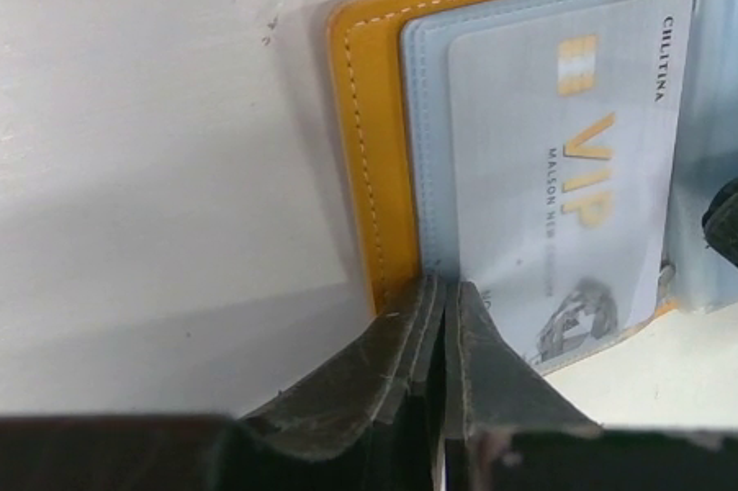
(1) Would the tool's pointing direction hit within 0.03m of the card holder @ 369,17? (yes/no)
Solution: no
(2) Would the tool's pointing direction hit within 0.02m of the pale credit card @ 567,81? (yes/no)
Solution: no
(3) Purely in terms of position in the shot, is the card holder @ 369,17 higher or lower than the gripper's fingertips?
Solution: In the shot, the card holder @ 369,17 appears higher than the gripper's fingertips.
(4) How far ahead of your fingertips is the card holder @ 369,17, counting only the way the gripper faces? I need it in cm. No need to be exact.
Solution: About 2cm.
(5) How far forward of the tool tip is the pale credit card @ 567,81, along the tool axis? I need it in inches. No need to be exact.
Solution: 1in from the fingertips.
